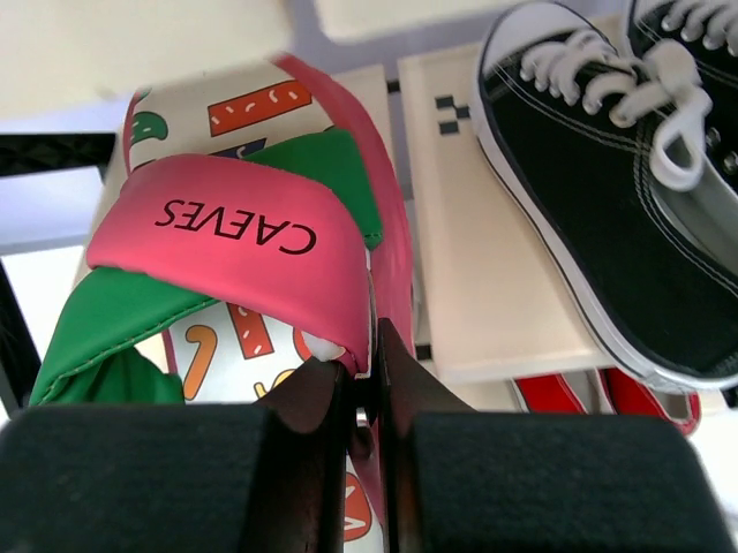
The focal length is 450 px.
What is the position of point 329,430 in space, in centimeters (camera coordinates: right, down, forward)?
(-0.7, 2.5, 7.4)

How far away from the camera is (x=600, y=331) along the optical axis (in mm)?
200

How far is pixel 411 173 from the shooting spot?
29.2 cm

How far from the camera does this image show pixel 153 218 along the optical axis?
12.4 centimetres

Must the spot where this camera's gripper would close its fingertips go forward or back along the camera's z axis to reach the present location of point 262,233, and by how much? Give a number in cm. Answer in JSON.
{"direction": "back", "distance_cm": 3.0}

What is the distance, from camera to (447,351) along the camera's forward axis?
228 millimetres

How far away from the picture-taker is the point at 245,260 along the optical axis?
11.5cm

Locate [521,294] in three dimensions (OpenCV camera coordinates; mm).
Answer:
(78, 10, 233)

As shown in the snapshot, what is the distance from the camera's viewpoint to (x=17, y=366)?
0.27 meters

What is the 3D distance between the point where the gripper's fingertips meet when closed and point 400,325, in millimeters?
25

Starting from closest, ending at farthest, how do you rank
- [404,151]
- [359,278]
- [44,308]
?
[359,278] < [404,151] < [44,308]

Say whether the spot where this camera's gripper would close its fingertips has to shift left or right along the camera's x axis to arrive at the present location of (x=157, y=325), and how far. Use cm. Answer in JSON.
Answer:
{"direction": "left", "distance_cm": 5.5}

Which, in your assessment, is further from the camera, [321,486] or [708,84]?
[708,84]

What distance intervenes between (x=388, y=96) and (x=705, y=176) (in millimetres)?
223

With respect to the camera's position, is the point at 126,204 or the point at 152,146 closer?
the point at 126,204

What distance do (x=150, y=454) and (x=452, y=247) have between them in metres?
0.23

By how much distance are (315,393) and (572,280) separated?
0.551 ft

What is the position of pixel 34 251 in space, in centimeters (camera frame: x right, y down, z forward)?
(-50.4, -3.6, 66.9)

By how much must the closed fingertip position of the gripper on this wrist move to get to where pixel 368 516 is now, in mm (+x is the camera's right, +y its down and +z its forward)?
(2, 62, 0)

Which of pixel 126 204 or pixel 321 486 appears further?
pixel 126 204

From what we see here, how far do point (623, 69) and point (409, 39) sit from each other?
24.6 centimetres

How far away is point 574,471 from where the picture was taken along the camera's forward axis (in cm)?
3.1

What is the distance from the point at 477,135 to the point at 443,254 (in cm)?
7.9

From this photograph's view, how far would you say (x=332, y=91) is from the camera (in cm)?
17.8

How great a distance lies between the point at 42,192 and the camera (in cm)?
57.7

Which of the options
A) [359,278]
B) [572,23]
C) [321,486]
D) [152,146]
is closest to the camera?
[321,486]

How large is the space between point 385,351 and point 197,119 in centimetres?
12.6
